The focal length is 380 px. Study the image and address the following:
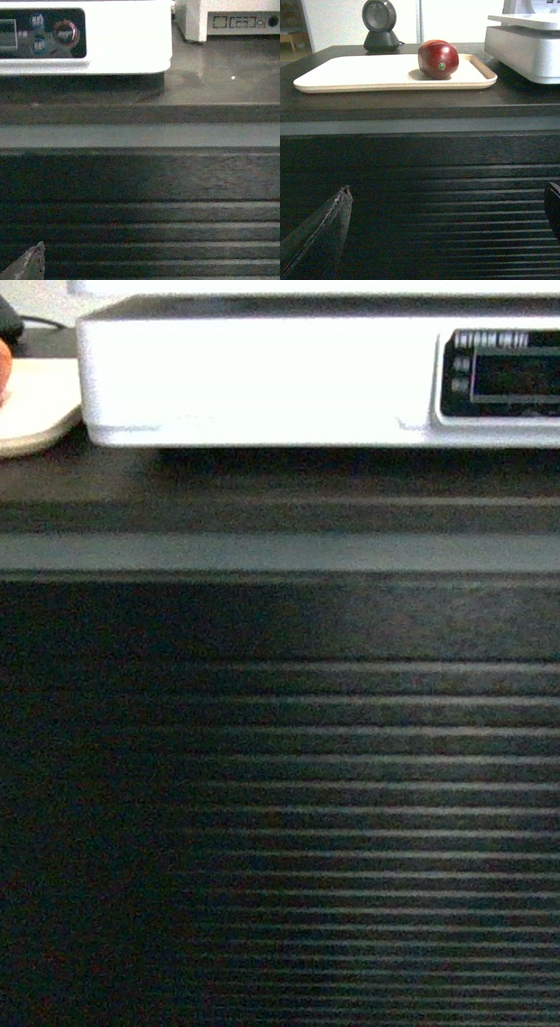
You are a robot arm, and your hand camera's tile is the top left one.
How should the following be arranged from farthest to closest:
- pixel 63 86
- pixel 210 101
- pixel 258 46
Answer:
1. pixel 258 46
2. pixel 63 86
3. pixel 210 101

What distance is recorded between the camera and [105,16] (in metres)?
0.289

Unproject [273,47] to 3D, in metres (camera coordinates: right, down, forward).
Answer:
(0.159, -0.110, 0.455)

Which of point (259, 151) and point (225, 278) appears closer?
point (259, 151)

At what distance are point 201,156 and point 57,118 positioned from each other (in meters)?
0.117

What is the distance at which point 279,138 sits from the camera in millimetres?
302

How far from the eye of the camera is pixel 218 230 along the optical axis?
0.336 m

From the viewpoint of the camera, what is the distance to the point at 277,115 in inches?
11.58

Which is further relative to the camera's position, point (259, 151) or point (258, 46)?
point (258, 46)

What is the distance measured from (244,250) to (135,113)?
164 millimetres

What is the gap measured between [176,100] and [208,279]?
7.01 inches

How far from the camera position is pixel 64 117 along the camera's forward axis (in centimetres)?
29.9

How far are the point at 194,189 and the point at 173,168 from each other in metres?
0.027

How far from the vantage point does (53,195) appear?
12.76 inches

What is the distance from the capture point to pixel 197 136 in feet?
0.992

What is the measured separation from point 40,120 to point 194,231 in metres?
0.163

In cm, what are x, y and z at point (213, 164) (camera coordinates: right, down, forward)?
(6.0, 2.0, 31.0)

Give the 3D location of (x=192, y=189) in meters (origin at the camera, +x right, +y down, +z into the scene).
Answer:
(0.045, 0.042, 0.319)

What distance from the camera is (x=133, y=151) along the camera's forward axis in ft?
1.017

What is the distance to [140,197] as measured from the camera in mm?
323

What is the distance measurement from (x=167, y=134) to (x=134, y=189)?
0.182ft

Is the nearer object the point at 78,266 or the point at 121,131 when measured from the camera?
the point at 121,131

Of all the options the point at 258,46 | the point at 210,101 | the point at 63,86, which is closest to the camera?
the point at 210,101
